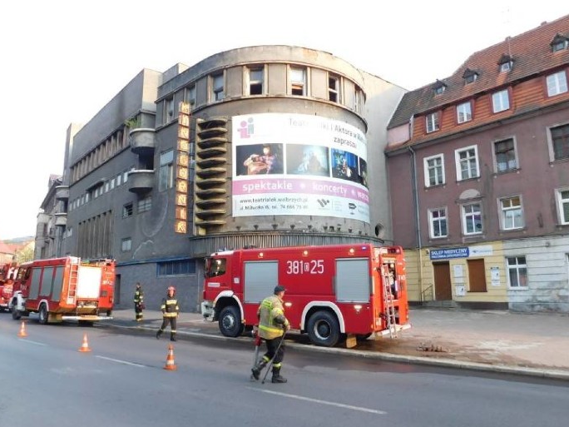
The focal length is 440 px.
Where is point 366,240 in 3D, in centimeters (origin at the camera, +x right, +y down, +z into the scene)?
(495, 161, 2709)

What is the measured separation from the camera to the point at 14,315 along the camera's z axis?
22670 millimetres

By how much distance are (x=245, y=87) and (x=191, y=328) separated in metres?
14.5

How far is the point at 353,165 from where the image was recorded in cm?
2693

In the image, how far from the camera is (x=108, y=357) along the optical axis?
419 inches

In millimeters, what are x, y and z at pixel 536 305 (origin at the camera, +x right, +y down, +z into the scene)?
(13352, 4883, 24149)

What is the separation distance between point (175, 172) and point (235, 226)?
6.44 m

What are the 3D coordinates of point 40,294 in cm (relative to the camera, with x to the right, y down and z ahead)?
(-1175, 388, 2080)

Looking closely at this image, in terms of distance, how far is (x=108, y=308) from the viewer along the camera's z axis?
2113 cm

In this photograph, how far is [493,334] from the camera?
15.5 m

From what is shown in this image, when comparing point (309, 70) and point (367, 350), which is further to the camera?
point (309, 70)

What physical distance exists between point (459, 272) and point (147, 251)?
20.5 meters

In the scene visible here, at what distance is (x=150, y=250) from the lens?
99.0ft

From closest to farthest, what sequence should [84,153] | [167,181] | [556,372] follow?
[556,372] < [167,181] < [84,153]

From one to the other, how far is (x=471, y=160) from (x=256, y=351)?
24375 millimetres

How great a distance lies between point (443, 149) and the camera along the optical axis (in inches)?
1177

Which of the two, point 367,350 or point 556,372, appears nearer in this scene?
point 556,372

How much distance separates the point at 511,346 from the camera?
1261 centimetres

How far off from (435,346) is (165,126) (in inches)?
925

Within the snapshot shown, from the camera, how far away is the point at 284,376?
8.83 m

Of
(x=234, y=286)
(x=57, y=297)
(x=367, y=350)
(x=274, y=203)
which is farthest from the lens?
(x=274, y=203)

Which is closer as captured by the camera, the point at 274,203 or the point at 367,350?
the point at 367,350

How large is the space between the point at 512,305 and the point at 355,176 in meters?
11.3
